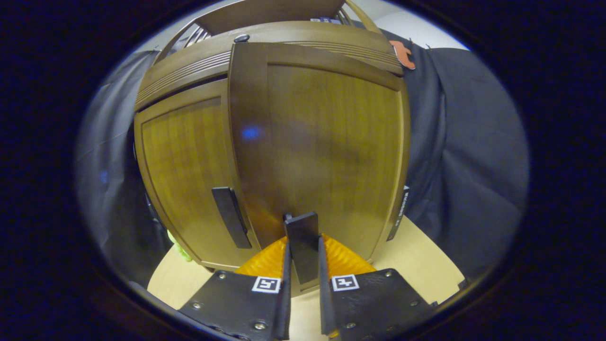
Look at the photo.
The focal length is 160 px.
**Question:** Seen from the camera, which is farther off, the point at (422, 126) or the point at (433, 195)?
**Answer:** the point at (433, 195)

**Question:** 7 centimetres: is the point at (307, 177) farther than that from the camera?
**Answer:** yep

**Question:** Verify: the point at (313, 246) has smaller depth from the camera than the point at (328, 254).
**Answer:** nope

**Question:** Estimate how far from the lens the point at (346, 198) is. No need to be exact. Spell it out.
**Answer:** seventeen centimetres

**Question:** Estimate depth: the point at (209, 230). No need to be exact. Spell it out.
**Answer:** seventeen centimetres

